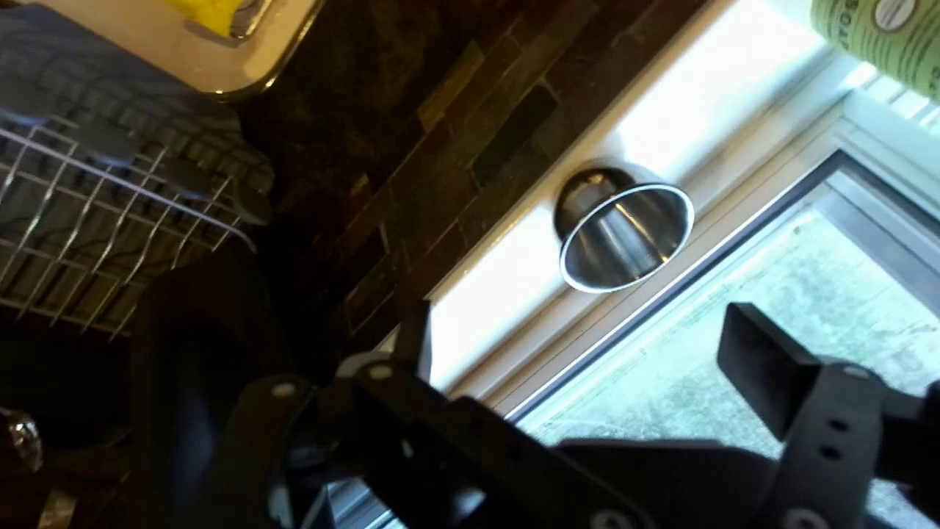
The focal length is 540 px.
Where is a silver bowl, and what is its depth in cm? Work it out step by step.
Location: (625, 214)
Endpoints: (558, 233), (693, 214)
Apparent size = √((693 - 558)² + (233 - 214)²) = 136 px
Physical size ≈ 8.6 cm
Distance = focal length · physical size / apparent size = 540 · 8.6 / 136 = 34.1 cm
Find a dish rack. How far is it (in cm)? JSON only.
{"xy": [83, 236], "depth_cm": 55.9}
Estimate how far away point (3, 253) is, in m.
0.550
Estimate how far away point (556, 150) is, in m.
0.410
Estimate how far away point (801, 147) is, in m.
0.374
